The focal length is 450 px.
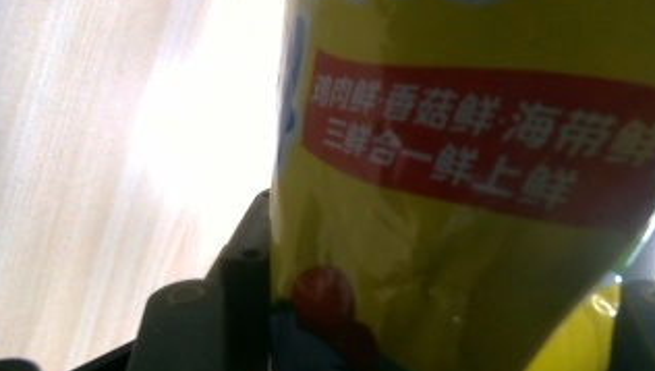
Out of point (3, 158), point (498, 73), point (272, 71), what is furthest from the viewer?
point (272, 71)

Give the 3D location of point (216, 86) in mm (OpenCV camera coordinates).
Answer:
(-67, -61, 278)

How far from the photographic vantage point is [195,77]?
25.8 cm

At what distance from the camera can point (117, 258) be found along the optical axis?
0.237m

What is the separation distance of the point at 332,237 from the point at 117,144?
18.8cm

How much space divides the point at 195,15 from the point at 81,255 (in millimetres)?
134

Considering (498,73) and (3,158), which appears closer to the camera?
(498,73)

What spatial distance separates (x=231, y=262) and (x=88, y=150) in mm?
155

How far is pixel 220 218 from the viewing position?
32.2 centimetres

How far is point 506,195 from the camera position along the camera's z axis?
0.050 metres

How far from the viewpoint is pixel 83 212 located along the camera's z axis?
0.694 feet

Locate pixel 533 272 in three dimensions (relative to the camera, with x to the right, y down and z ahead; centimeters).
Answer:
(2.4, 1.0, 5.1)

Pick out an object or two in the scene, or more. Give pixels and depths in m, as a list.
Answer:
- pouch (494, 146): 0.050 m

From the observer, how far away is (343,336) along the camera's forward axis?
0.063 meters

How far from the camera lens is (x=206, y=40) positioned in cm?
25.7

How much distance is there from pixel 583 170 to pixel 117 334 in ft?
0.861

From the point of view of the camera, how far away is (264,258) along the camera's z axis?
8.2 centimetres

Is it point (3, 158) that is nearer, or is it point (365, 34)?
point (365, 34)
